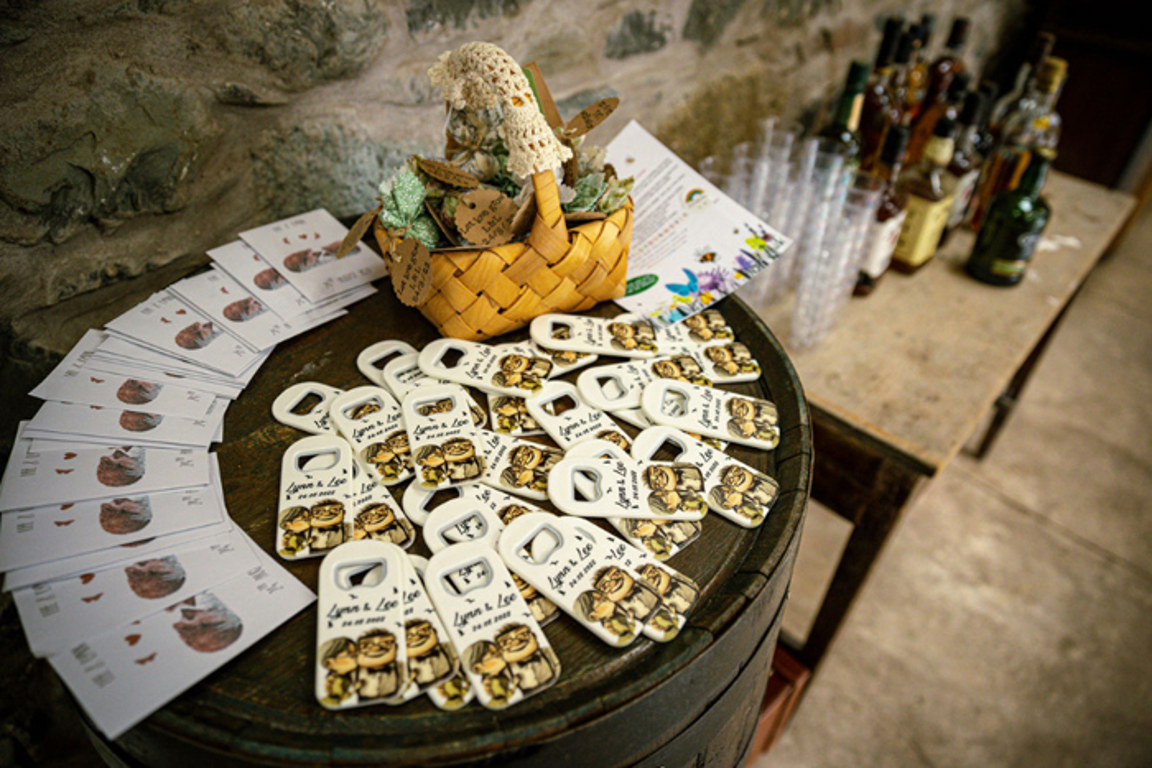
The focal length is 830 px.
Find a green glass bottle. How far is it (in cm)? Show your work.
Position in the image: (1012, 227)
Opposite edges: (988, 283), (1049, 150)
Size in pixels = √((1049 - 988)² + (283 - 150)²) = 146 px
Real size ≈ 20.7 cm
Depth = focal length · real size / size in pixels = 830 · 20.7 / 146 = 117.7 cm
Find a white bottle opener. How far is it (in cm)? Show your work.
Position in the image: (491, 625)
Opposite edges: (448, 548), (527, 694)
Size in pixels = √((527 - 448)² + (694 - 548)²) = 166 px
Real size ≈ 10.5 cm
Depth = focal length · real size / size in pixels = 830 · 10.5 / 166 = 52.5 cm
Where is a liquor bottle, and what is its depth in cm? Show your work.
Position in the image: (886, 212)
Opposite edges: (866, 295), (902, 125)
Size in pixels = √((902 - 866)² + (295 - 125)²) = 174 px
Real size ≈ 23.1 cm
Depth = focal length · real size / size in pixels = 830 · 23.1 / 174 = 110.2 cm
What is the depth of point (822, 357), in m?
1.051
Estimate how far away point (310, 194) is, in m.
0.894
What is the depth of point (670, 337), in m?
0.740
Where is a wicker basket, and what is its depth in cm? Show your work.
Position in the image: (527, 270)
Opposite edges: (422, 306), (629, 237)
Size in pixels = √((629 - 422)² + (306 - 237)²) = 218 px
Real size ≈ 18.4 cm
Depth = focal length · real size / size in pixels = 830 · 18.4 / 218 = 70.1 cm
